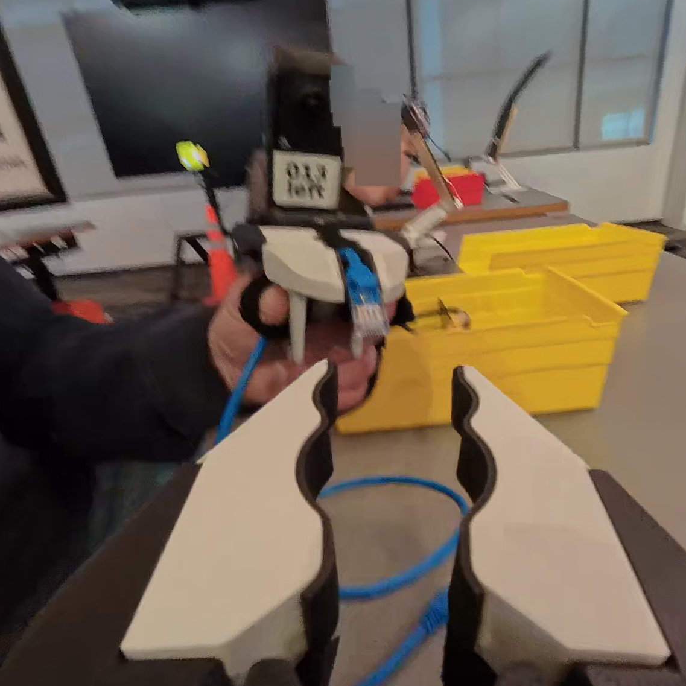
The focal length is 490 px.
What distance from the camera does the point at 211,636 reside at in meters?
0.061

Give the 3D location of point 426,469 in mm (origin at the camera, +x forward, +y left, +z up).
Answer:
(410, -77, -115)

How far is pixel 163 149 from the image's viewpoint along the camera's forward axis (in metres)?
3.788

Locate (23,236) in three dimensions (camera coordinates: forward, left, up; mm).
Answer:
(2805, 1595, 494)

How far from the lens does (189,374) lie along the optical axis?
0.353 meters

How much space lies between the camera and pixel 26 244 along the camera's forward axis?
8.846 ft

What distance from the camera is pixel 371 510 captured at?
1.220ft

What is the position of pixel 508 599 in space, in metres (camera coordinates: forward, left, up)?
(0.062, -0.024, -0.037)

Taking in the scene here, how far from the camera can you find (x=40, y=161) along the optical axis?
31.74 inches

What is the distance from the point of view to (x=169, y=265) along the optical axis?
5.050m

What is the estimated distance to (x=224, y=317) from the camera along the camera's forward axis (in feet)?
1.029

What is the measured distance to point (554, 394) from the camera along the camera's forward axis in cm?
45.5
